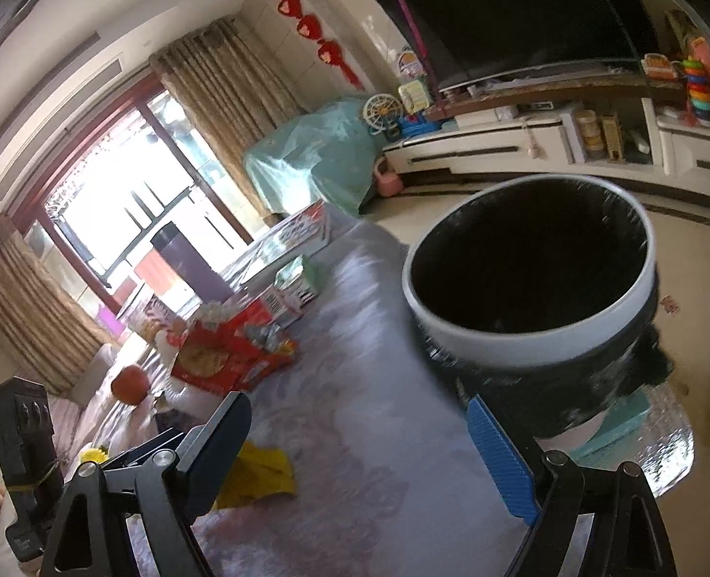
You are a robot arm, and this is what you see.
Compute the norm of the vector from the spot at pixel [296, 185] to the spot at pixel [376, 51].
a. 3.5 feet
b. 5.3 feet
c. 8.2 feet
=> a
i need the depth for the spot at pixel [143, 163]
a. 3.8 feet
b. 12.8 feet
c. 5.7 feet
d. 8.6 feet
=> d
Of the spot at pixel [503, 459] and the spot at pixel [291, 225], which one is farther from the camera?
a. the spot at pixel [503, 459]
b. the spot at pixel [291, 225]
=> b
What's the distance to the spot at pixel [381, 161] from the camera position?
a. 3.1 feet
b. 5.7 feet
c. 10.5 feet
=> b
Camera-to-spot at pixel [428, 185] range?
a. 1.2 feet
b. 5.5 feet
c. 2.6 feet
d. 0.6 feet
=> b
Give me the depth of the spot at pixel [296, 185].
a. 3.4 feet
b. 10.9 feet
c. 19.5 feet
d. 6.1 feet
=> d
